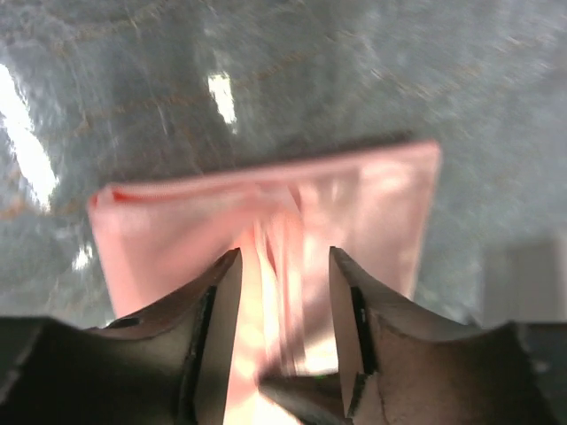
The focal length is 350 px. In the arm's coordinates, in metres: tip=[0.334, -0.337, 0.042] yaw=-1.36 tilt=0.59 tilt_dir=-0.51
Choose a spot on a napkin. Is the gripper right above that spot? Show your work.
Napkin: pixel (372, 199)
Where the gripper would land: (265, 233)
Offset right in the picture: about 0.062 m
Offset up in the picture: about 0.007 m
Picture right, in the arm's axes = (cos(yaw), sin(yaw)) = (cos(-1.36), sin(-1.36)) = (0.209, -0.978)
Picture up, in the arm's axes = (-sin(yaw), cos(yaw)) = (0.978, 0.209)
Move = offset right * picture right + offset up * picture up = 0.062 * (0.209, -0.978) + 0.007 * (0.978, 0.209) = (0.020, -0.059) m
Target = tip + move = (0.334, -0.337) + (0.020, -0.059) = (0.354, -0.396) m
Length of the move = sqrt(0.020^2 + (-0.059)^2) = 0.062 m
Lined up (within 0.02 m)? 0.062 >= 0.02, so no
